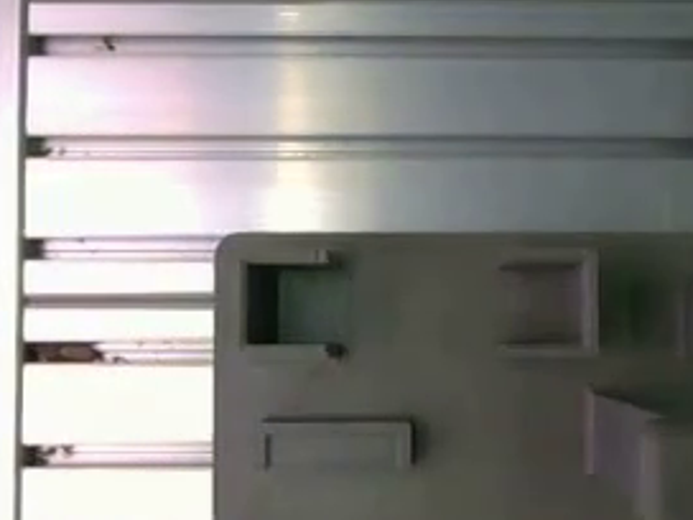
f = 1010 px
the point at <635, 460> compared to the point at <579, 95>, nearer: the point at <635, 460>
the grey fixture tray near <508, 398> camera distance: 0.379 metres
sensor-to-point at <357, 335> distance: 0.386 metres
